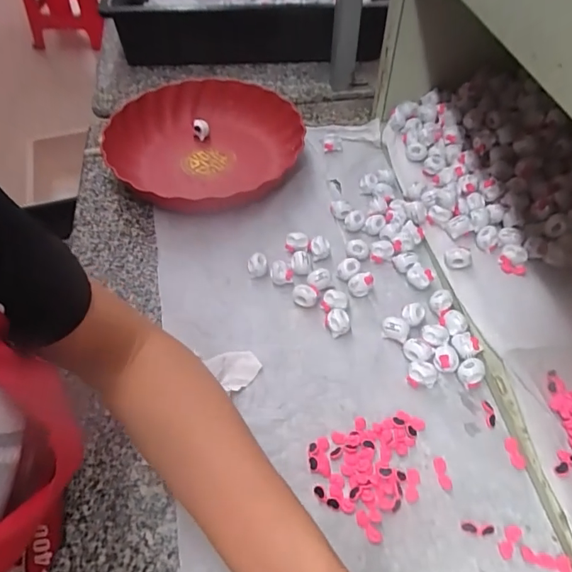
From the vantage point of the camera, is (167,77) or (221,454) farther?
(167,77)

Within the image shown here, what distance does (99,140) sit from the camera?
65.8cm

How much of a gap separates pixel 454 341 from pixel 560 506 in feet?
0.50

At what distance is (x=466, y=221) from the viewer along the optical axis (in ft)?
1.67

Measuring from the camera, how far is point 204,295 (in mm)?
491

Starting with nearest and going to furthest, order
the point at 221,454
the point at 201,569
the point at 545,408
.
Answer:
the point at 221,454 → the point at 201,569 → the point at 545,408

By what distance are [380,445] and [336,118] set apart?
48.3 centimetres

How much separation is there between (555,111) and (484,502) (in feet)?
1.45

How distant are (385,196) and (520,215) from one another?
14.7 centimetres

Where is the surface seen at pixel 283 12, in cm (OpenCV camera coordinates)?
(-0.4, -42.2, 72.8)

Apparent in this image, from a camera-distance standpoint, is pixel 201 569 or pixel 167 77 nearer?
pixel 201 569

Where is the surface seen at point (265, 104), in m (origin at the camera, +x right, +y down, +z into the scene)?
(-0.028, -0.254, 0.659)

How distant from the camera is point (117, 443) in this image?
1.287 ft

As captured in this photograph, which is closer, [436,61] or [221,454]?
[221,454]

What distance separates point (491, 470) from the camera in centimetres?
37.8

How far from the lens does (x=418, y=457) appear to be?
38.4 cm

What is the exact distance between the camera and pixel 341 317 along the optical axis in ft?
1.48

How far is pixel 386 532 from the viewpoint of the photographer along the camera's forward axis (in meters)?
0.35

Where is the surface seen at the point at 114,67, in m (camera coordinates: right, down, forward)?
(-0.289, -0.369, 0.794)

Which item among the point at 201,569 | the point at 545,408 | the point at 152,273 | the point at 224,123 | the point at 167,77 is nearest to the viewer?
the point at 201,569

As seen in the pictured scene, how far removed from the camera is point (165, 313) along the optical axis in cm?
47.2

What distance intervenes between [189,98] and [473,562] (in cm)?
63.5

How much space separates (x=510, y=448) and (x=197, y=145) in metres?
0.53
